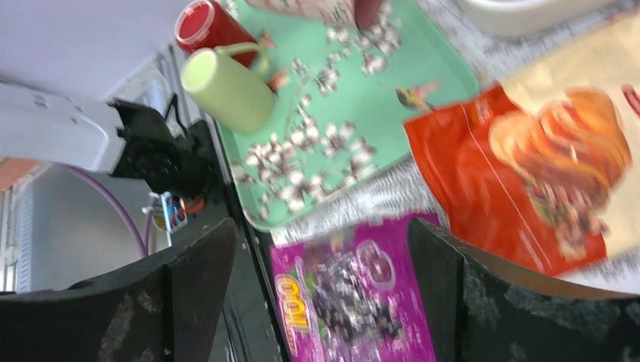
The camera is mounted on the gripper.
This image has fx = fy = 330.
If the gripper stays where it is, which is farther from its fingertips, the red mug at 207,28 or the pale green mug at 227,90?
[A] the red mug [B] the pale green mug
A
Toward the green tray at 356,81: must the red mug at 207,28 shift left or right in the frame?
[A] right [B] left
A
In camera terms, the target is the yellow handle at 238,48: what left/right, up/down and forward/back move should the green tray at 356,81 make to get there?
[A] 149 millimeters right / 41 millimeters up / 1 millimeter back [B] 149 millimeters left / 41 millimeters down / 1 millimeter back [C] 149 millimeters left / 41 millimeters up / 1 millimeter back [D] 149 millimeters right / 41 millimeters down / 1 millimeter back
C
